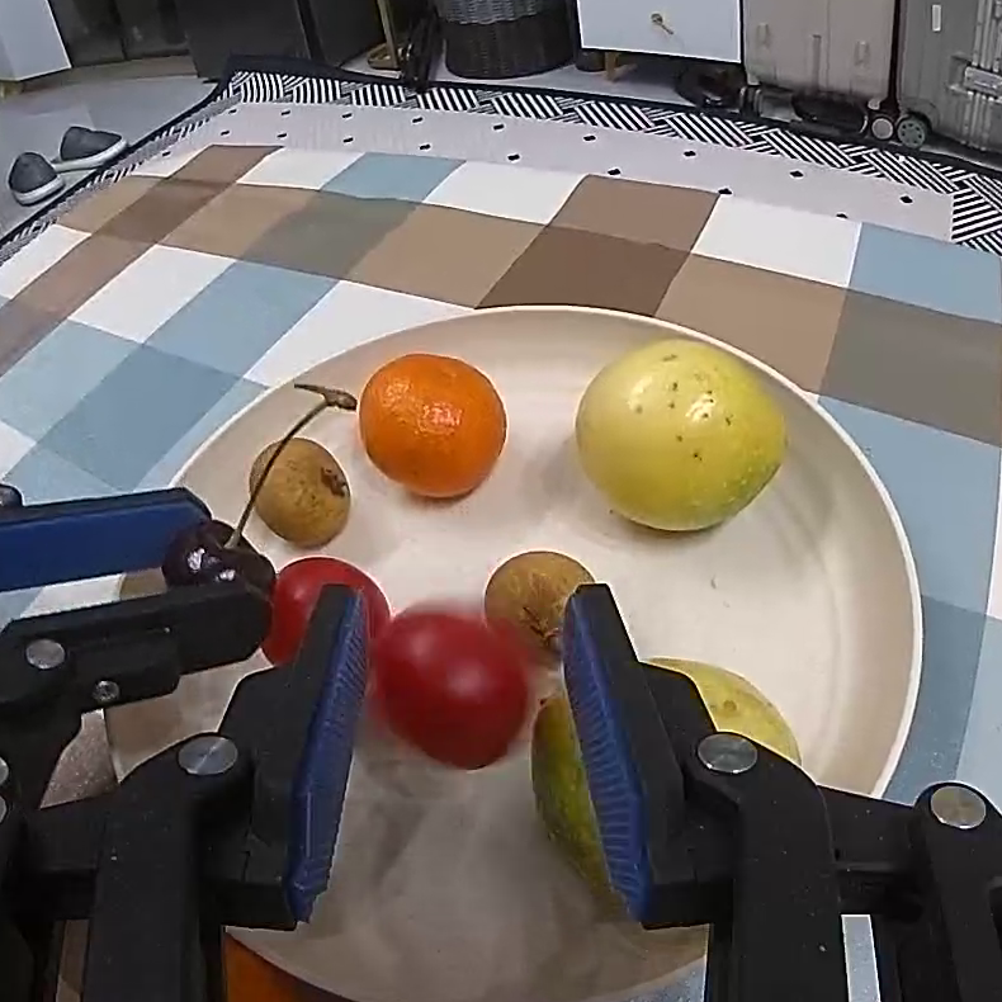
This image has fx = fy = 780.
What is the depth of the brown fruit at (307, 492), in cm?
23.0
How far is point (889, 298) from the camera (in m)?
0.287
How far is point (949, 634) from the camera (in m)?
0.183
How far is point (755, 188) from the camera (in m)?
1.315
